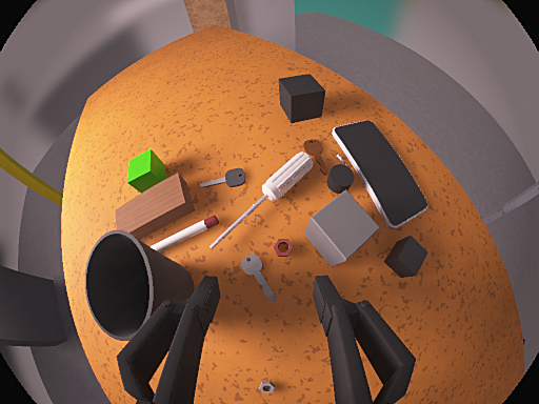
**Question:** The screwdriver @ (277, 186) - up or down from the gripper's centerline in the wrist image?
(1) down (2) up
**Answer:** (2)

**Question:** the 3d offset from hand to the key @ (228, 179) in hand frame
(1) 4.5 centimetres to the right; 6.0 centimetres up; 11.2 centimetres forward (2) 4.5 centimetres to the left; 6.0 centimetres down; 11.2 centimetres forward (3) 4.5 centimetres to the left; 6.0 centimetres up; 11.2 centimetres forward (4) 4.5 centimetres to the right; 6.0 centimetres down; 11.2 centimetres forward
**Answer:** (3)

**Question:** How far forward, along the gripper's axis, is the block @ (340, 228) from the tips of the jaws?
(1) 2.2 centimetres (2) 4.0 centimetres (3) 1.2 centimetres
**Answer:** (1)

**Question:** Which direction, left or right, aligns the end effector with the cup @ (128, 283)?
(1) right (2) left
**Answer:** (2)

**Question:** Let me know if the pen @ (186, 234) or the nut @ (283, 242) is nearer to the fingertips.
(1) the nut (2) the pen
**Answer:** (1)

